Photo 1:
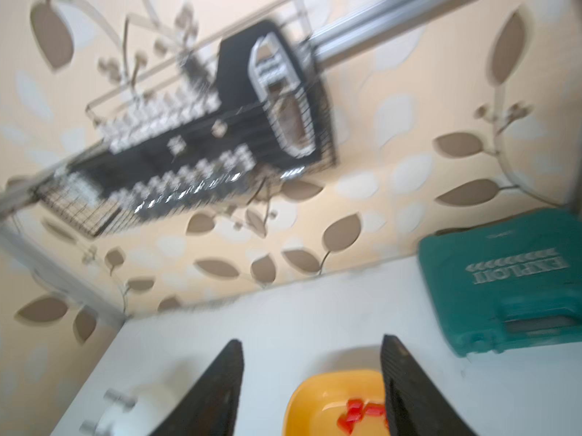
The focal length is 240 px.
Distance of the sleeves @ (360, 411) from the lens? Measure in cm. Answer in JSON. {"answer_cm": 34.9}
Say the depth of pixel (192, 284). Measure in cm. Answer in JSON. {"answer_cm": 66.6}
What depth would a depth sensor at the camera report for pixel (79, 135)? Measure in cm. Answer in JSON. {"answer_cm": 46.1}
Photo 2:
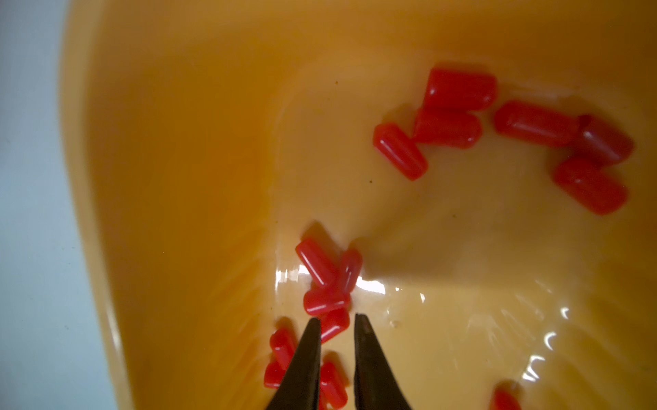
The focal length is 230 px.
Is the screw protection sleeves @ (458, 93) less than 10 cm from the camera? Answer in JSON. {"answer": true}
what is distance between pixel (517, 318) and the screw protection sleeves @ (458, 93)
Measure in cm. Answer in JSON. {"answer_cm": 10.0}
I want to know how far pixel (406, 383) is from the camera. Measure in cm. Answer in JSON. {"answer_cm": 12.7}
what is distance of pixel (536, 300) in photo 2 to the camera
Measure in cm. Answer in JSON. {"answer_cm": 10.4}
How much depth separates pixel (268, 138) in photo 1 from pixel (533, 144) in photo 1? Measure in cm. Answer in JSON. {"answer_cm": 6.8}
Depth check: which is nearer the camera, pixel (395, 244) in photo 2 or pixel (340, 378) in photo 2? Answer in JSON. {"answer": "pixel (395, 244) in photo 2"}
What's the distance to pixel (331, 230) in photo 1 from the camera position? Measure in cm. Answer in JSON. {"answer_cm": 53.5}
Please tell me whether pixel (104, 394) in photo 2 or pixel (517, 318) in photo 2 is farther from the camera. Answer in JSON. {"answer": "pixel (104, 394) in photo 2"}
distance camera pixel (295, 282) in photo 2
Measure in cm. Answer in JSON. {"answer_cm": 11.8}
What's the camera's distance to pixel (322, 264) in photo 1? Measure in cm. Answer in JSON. {"answer_cm": 58.5}
